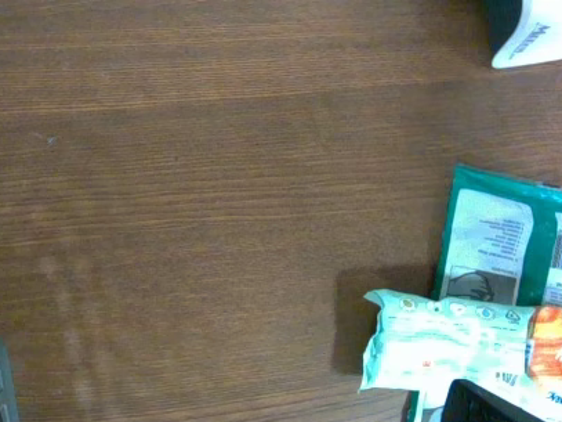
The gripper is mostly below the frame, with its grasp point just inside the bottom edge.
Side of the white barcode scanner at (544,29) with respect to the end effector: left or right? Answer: right
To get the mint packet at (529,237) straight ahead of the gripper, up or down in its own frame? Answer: down
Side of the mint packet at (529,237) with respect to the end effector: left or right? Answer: right
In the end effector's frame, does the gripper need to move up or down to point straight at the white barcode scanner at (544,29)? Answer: up
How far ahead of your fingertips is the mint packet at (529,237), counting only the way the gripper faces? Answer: 253mm
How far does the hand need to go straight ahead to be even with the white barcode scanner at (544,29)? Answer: 310mm
